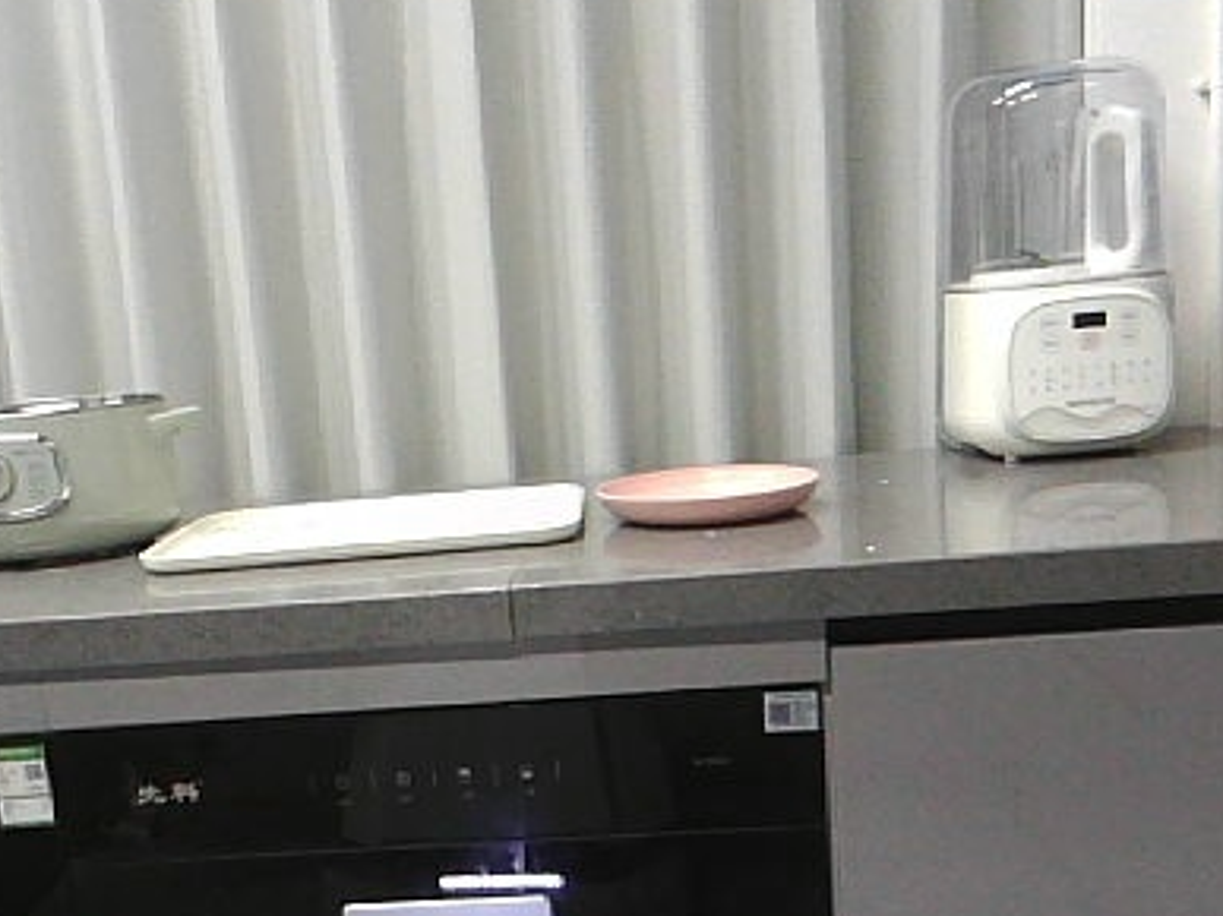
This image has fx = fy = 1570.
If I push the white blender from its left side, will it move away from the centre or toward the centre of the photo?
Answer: Away from the centre
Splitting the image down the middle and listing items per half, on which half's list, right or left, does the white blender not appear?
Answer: Left
